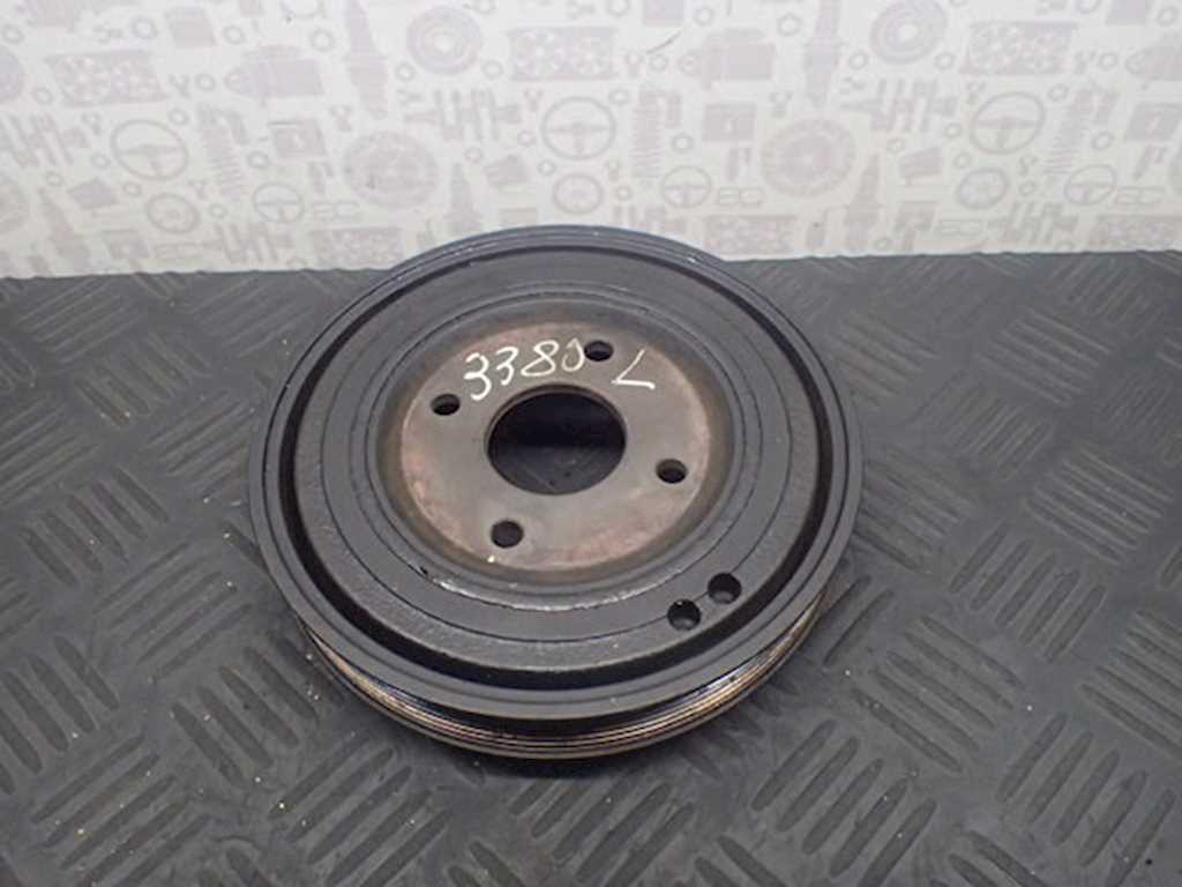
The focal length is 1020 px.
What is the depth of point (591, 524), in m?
0.265
